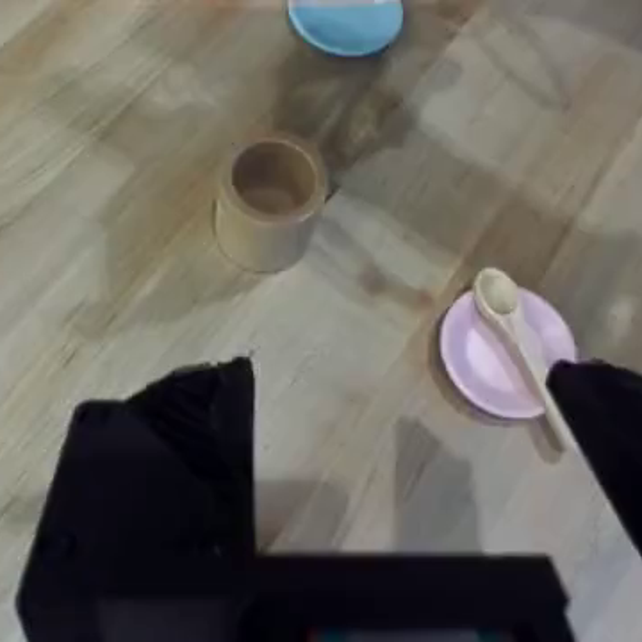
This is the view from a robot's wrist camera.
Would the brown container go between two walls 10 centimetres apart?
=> yes
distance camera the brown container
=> About 36 centimetres.
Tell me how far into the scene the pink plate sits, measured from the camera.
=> About 37 centimetres.
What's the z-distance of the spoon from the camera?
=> 38 centimetres from the camera.
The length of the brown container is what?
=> close to 8 centimetres
